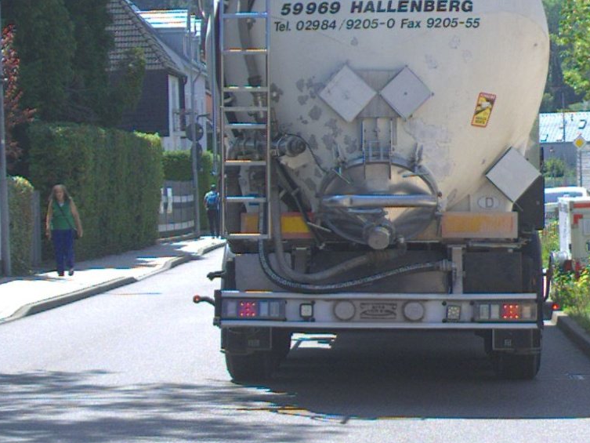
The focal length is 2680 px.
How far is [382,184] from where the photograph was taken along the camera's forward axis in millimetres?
18787

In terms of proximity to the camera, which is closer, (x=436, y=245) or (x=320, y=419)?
(x=320, y=419)

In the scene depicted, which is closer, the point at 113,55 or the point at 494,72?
the point at 494,72

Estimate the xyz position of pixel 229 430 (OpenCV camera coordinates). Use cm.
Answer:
(-41, 132, 1701)

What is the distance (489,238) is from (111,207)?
37.1 meters

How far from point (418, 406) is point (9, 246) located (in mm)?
25315

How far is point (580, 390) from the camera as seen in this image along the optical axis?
2013cm

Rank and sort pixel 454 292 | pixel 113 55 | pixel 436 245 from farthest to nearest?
pixel 113 55 > pixel 436 245 > pixel 454 292

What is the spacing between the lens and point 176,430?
1712 centimetres

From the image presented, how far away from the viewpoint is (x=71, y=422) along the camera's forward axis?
17839 mm

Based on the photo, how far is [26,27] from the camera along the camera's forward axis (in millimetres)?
56129

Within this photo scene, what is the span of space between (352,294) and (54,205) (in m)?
30.0

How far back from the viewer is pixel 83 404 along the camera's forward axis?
63.7 feet

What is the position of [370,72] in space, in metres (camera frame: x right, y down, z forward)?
(0.52, -1.03, 18.65)

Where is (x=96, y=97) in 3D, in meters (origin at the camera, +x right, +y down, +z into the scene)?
(-4.45, -2.76, 60.59)

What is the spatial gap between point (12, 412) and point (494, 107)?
396 centimetres

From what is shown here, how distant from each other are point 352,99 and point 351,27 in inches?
19.7

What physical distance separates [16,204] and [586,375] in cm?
2375

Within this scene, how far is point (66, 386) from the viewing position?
68.9 ft

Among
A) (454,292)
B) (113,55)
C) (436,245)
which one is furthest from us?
(113,55)

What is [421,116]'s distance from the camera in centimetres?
1866

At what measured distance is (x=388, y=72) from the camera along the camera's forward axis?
61.0ft
